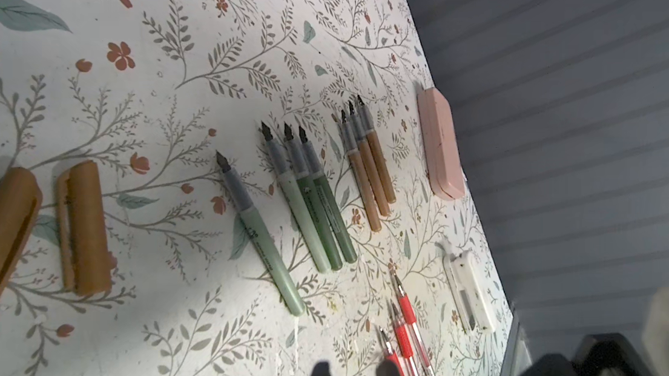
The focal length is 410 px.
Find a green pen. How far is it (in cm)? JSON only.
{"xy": [249, 215], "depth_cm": 27.0}
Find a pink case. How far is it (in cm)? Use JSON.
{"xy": [446, 177], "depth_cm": 58.0}
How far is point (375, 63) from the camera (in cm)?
54.8
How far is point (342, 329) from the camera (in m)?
0.33
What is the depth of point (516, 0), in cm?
72.4
